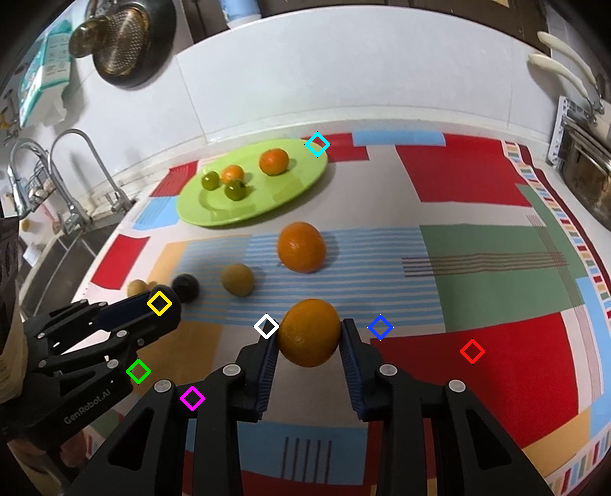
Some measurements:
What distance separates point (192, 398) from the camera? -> Around 6.1 cm
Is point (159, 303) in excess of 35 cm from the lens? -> No
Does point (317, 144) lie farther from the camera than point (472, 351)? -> Yes
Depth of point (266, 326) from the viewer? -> Around 10.6 cm
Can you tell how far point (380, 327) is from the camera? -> Around 15.5 cm
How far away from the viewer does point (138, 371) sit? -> Around 15.5 cm
